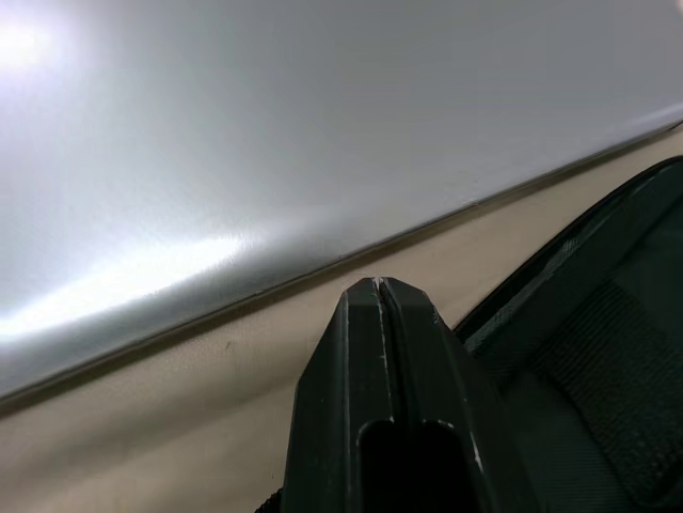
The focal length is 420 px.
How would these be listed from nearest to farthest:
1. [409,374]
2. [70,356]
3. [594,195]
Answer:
[409,374] < [70,356] < [594,195]

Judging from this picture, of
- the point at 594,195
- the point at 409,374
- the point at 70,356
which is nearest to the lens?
the point at 409,374

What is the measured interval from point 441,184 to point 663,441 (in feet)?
0.28

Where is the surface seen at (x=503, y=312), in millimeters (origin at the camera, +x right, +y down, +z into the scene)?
(45, 17, 116)

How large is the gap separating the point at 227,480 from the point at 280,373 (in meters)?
0.03

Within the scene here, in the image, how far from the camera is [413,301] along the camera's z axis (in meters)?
0.08

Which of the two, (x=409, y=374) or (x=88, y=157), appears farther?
(x=88, y=157)

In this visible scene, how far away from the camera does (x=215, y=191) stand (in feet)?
0.32

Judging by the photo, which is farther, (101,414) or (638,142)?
(638,142)

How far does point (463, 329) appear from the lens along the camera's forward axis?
4.64 inches

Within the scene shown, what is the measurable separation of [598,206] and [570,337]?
0.05m

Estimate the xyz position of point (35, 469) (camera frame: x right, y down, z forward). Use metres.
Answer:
(-0.063, 0.045, 0.085)

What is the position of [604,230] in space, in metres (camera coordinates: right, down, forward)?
(0.079, -0.006, 0.124)

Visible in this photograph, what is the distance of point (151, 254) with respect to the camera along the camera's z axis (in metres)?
0.09

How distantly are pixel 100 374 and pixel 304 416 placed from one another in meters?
0.06

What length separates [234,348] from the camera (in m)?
0.10

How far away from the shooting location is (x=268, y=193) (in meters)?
0.10

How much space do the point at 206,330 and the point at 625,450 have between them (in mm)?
105

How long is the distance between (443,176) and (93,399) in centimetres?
10.5

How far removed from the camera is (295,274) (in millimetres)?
103

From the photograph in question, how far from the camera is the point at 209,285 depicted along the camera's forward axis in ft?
0.32

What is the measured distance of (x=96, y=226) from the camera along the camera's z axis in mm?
90

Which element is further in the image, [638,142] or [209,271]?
[638,142]
